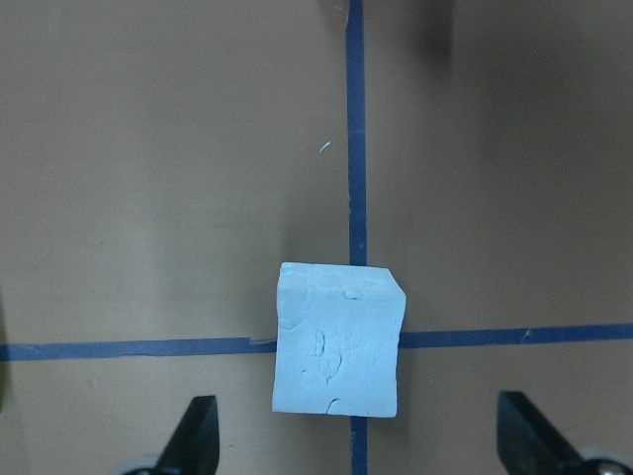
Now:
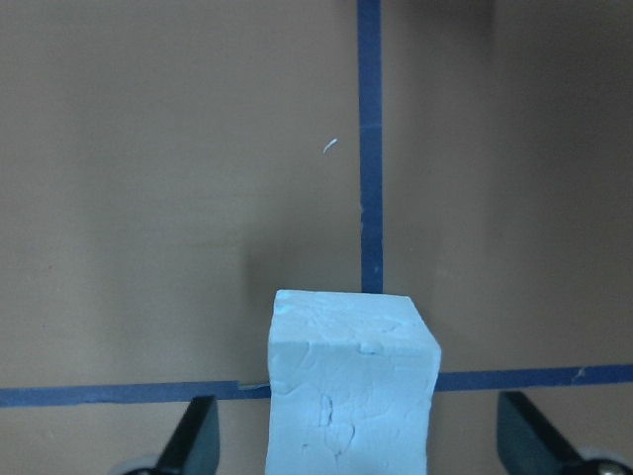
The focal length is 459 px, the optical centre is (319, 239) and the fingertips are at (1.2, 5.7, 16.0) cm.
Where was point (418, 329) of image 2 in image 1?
[391, 285]
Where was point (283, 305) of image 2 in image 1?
[287, 270]
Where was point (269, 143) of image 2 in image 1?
[277, 145]
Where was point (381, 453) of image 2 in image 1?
[361, 378]
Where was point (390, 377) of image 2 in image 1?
[368, 317]
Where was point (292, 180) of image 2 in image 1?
[295, 174]
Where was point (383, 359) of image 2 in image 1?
[362, 303]
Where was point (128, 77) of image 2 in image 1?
[170, 93]
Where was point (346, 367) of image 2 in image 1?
[335, 308]
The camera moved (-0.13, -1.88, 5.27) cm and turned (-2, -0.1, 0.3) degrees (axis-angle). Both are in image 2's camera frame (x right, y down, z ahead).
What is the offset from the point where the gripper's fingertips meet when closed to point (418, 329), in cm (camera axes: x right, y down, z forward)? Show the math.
Same point in image 1: (391, 285)
Lens distortion: small
With the camera's turn undone = (391, 285) rotated by (2, 0.1, -0.3) degrees = (392, 268)
Parallax in y = 268 − 329 = -61 px
Pixels from centre = 268 − 239 = 29 px
Depth = (focal length × move down − pixels from centre × move ahead) ÷ parallax = (459 × (-1.88) − 29 × 5.27) ÷ (-61) = (-862.92 − 152.83) ÷ (-61) = -1015.75 ÷ (-61) = 16.7 cm
Right of the camera = (x − centre x) × depth ÷ focal length = (418 − 319) × 16.7 ÷ 459 = 3.6 cm
Down from the camera = (y − centre y) × depth ÷ focal length = (329 − 239) × 16.7 ÷ 459 = 3.3 cm
Offset = (right, down, depth) − fingertips = (3.6, 3.3, 16.7) − (1.2, 5.7, 16.0) = (2.4, -2.4, 0.7) cm
Between the fingers? no
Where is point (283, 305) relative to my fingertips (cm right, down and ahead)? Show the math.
Same point in image 1: (287, 270)
Lens distortion: small
With the camera's turn undone = (287, 270) rotated by (2, 0.1, -0.3) degrees = (288, 254)
Parallax in y = 254 − 305 = -51 px
Pixels from centre = 254 − 239 = 15 px
Depth = (focal length × move down − pixels from centre × move ahead) ÷ parallax = (459 × (-1.88) − 15 × 5.27) ÷ (-51) = (-862.92 − 79.05) ÷ (-51) = -941.97 ÷ (-51) = 18.5 cm
Right of the camera = (x − centre x) × depth ÷ focal length = (283 − 319) × 18.5 ÷ 459 = -1.5 cm
Down from the camera = (y − centre y) × depth ÷ focal length = (305 − 239) × 18.5 ÷ 459 = 2.7 cm
Offset = (right, down, depth) − fingertips = (-1.5, 2.7, 18.5) − (1.2, 5.7, 16.0) = (-2.7, -3.0, 2.5) cm
Between the fingers? no
